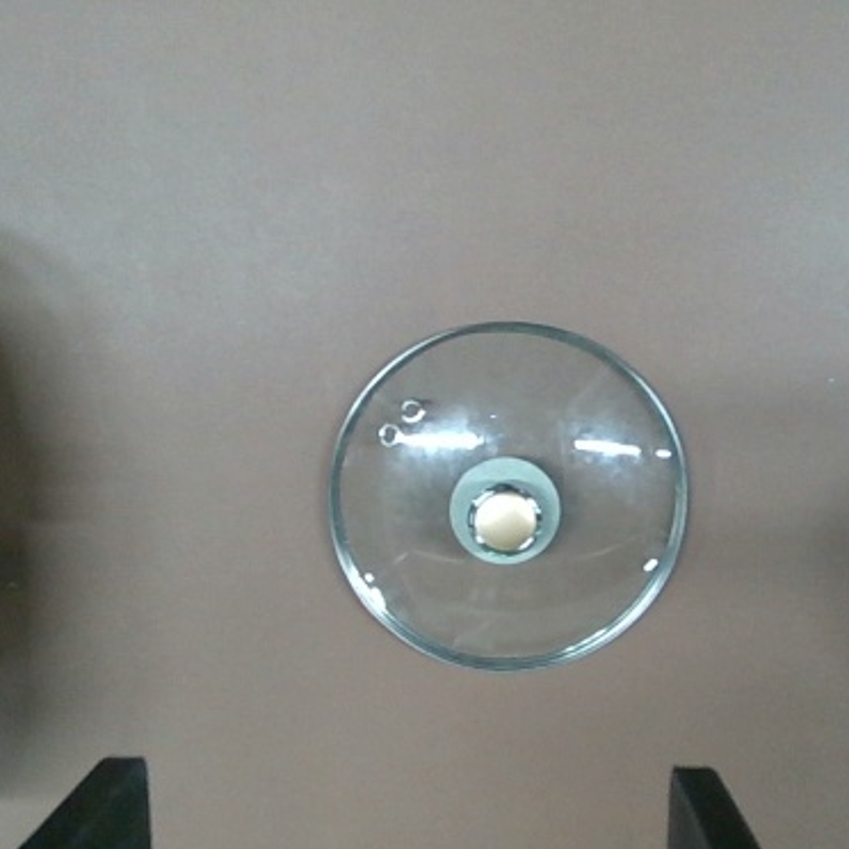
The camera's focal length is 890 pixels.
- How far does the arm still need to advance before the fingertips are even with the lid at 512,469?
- about 41.7 centimetres
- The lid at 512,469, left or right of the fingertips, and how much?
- right: 4.0 centimetres
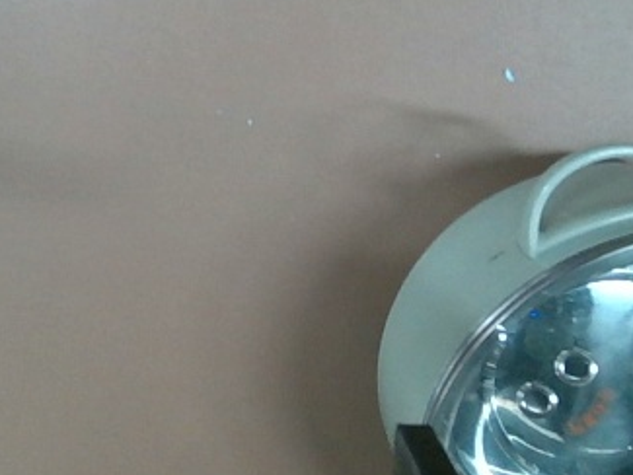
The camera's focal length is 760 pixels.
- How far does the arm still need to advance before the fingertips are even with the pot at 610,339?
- about 25.1 centimetres
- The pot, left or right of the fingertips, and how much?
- right: 22.7 centimetres
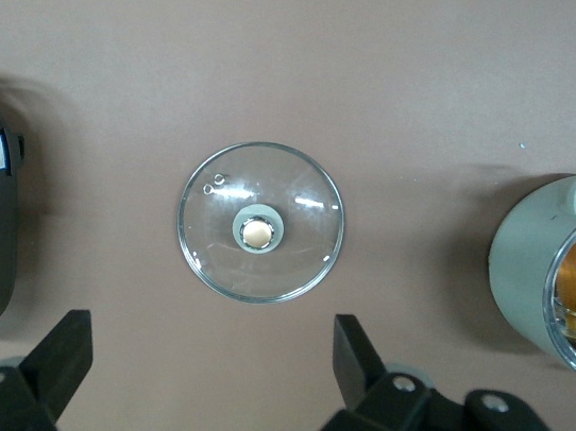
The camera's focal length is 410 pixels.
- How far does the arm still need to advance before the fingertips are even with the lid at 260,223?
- about 40.0 centimetres
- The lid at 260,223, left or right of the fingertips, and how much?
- right: 3.9 centimetres
